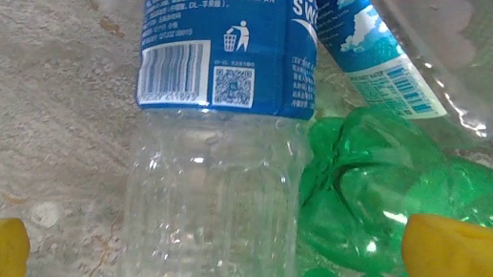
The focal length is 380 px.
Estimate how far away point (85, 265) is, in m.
0.15
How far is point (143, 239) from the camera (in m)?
0.12
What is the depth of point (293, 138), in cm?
11.8
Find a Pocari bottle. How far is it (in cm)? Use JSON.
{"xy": [227, 91], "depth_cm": 10.7}
